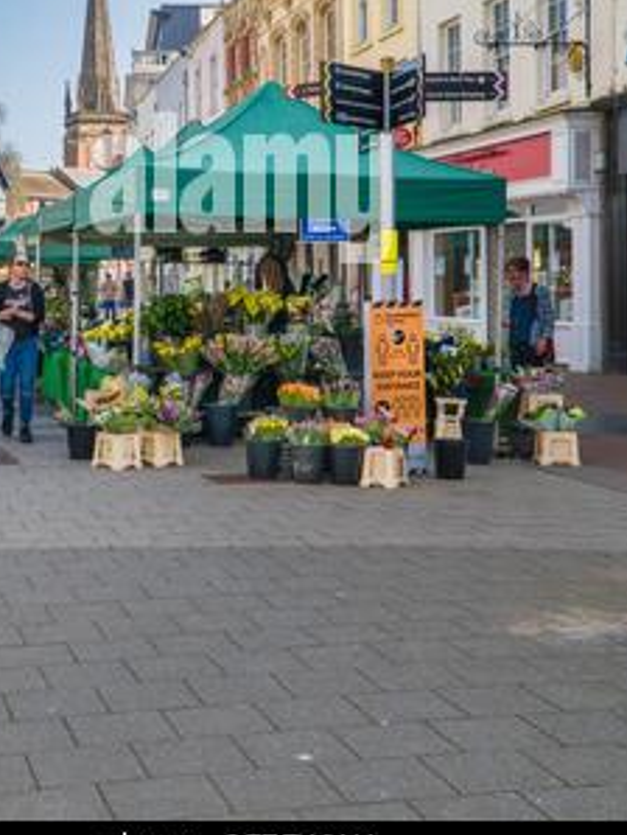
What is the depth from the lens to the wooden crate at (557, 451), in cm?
1103.9
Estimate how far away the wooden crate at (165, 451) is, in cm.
1080.5
